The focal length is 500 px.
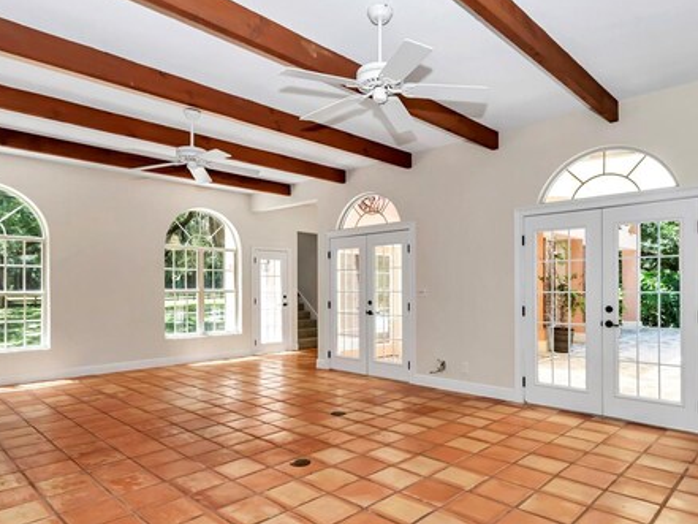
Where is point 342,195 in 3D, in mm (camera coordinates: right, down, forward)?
(-83, -960, 7289)

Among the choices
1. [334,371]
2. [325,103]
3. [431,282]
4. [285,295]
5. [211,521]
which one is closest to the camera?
[211,521]

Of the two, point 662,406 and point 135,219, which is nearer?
point 662,406

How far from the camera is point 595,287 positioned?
4.59m

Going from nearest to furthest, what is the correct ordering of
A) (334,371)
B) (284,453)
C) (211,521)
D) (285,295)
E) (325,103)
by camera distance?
(211,521)
(284,453)
(325,103)
(334,371)
(285,295)

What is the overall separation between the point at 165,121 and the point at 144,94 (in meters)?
1.42

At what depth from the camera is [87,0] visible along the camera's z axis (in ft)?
9.89

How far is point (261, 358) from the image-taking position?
8472 mm

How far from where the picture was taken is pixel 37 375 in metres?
6.62

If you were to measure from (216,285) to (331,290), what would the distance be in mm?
2406

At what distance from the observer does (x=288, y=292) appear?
370 inches

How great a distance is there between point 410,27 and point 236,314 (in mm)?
6530

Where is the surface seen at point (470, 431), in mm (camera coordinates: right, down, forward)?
(1036, 1440, 4120)

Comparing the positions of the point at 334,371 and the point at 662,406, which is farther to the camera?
the point at 334,371

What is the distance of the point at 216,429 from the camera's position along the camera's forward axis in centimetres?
430

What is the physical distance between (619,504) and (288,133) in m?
4.06

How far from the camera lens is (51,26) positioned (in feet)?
10.9

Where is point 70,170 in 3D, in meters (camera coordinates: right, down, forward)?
(-3.80, -1.24, 7.00)

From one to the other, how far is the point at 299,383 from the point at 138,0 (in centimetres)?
466

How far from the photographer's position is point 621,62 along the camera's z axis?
3744mm

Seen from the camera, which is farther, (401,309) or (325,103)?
(401,309)

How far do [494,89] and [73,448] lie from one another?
14.7 feet

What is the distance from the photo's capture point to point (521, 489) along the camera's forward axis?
9.60ft
